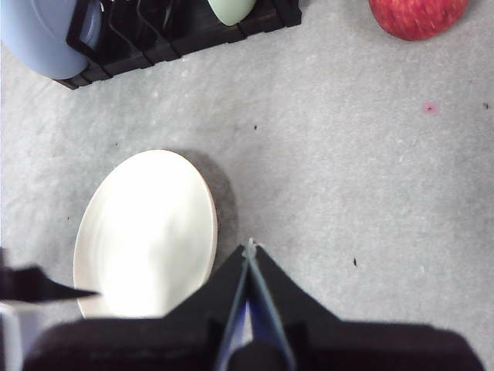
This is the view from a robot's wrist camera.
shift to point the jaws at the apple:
12 cm to the right and 9 cm up
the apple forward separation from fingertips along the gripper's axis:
18 cm
